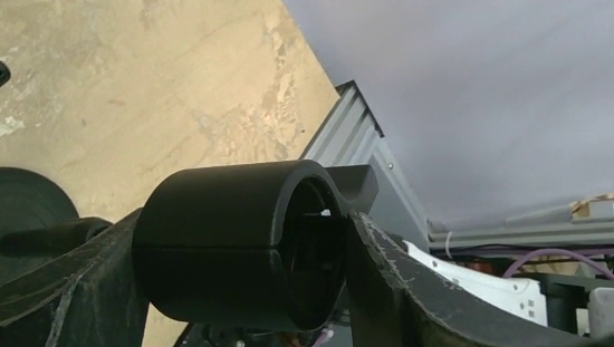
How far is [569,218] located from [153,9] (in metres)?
0.60

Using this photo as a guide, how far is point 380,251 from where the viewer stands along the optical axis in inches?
4.28

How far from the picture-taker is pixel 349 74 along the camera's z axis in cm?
67.2

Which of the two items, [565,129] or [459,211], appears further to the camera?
[459,211]

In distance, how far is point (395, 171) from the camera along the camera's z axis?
739 millimetres

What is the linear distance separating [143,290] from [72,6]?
36.5 centimetres

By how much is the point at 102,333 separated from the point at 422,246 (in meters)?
0.73

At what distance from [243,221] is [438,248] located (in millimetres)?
706

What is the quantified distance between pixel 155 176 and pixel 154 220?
1.052 feet

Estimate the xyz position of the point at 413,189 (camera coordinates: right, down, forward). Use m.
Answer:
(0.166, 0.023, 0.770)

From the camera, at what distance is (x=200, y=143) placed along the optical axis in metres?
0.47

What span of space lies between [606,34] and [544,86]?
0.09m

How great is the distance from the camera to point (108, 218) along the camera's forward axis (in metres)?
0.39

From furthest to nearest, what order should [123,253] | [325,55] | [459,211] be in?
[459,211] > [325,55] > [123,253]

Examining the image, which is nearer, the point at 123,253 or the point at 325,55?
the point at 123,253

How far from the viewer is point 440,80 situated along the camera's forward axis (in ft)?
2.09

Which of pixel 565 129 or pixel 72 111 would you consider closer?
pixel 72 111

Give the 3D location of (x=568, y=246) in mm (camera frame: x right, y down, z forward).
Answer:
(342, 94, 657)

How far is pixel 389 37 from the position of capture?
618 millimetres

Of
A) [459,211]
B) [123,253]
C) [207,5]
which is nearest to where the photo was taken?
[123,253]

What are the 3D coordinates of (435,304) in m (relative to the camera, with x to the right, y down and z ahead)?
(0.021, 0.021, 0.082)

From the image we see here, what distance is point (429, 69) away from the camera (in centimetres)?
63.0

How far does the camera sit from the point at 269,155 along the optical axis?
54.3 centimetres
